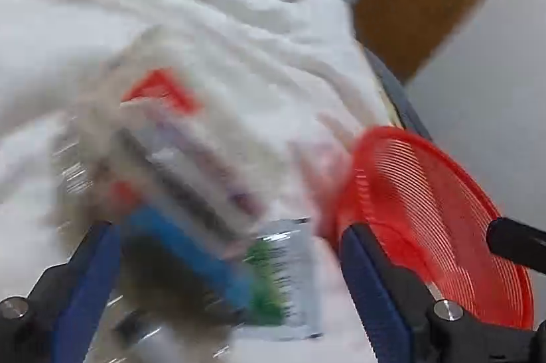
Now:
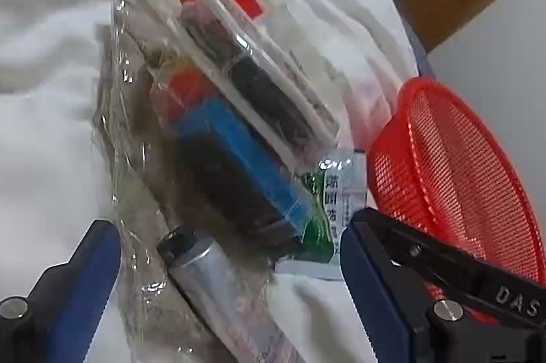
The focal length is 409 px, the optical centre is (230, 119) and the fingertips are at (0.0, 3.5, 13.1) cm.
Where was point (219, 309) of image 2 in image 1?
out of view
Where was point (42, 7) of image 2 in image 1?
[2, 128]
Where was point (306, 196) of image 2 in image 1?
[247, 272]
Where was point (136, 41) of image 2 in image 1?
[86, 151]
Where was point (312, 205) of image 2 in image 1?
[256, 278]
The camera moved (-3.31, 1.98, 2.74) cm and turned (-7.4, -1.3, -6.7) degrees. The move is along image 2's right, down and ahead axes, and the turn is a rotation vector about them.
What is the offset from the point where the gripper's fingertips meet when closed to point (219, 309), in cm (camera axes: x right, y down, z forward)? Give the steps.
Match in image 1: out of view, so can't triangulate
Depth by eye: about 14.9 cm
Right of the camera: about -0.4 cm
Down from the camera: about 7.5 cm
From the fingertips = (right, down, depth) - fingertips = (-0.4, 7.5, 14.9) - (0.0, 3.5, 13.1) = (-0.4, 4.0, 1.8) cm
If I closed now, would that point be between the fingertips? no
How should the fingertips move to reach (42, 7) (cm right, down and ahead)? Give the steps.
Match in image 1: (2, 128)
Lens distortion: too large to triangulate
Depth by eye: about 18.4 cm
Right of the camera: about -9.4 cm
Down from the camera: about -5.6 cm
From the fingertips = (right, down, depth) - fingertips = (-9.4, -5.6, 18.4) - (0.0, 3.5, 13.1) = (-9.4, -9.1, 5.3) cm
If I closed now, would that point be between the fingertips? no
